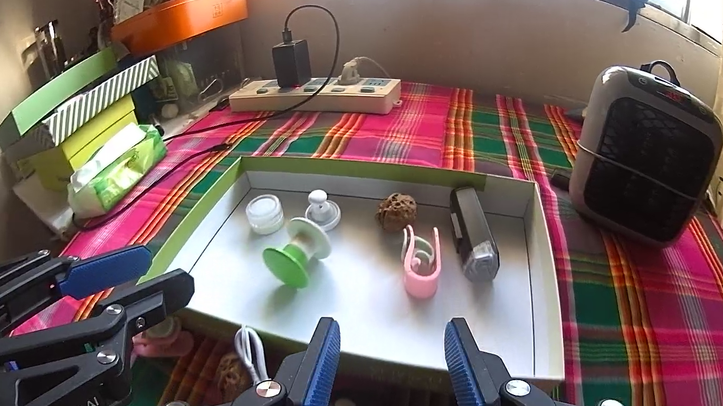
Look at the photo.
**Does the brown wrinkled walnut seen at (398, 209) stay within the width that fits between gripper fingers opened to 2 in?**
Yes

**With respect to the pink plastic clip seen at (419, 282), what is the relative position of the brown wrinkled walnut seen at (398, 209) along the camera's left/right, up/down and forward/back axes? Report lengths in inches.**
0.4 left, then 1.8 up, then 1.2 forward

